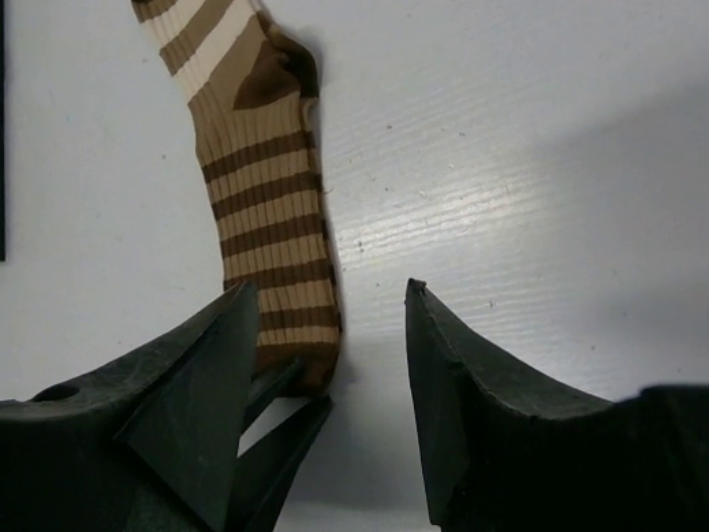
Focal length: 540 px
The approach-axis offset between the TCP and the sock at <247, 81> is 7.4 inches.
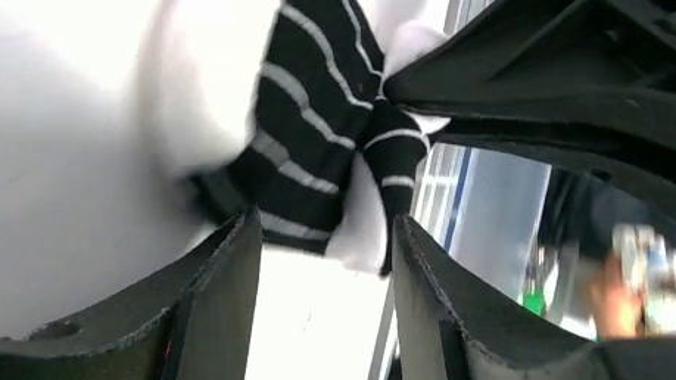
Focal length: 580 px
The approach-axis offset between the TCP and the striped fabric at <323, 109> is 1.8 inches.
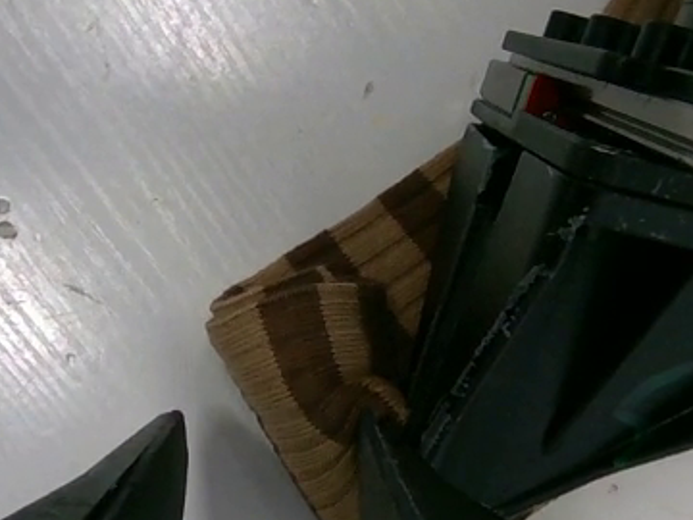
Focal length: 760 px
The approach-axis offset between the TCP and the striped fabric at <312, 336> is 0.6 inches.
